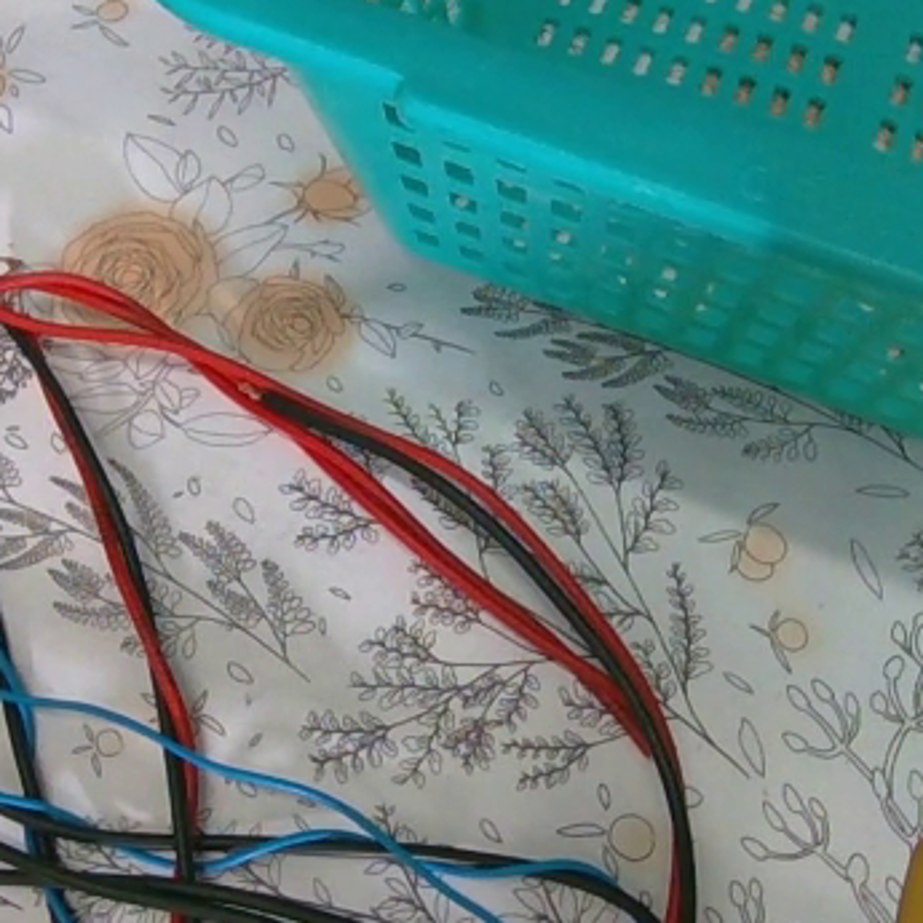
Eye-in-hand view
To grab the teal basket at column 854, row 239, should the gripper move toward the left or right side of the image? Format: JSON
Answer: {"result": "right"}
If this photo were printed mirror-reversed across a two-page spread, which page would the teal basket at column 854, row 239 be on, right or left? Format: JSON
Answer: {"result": "left"}
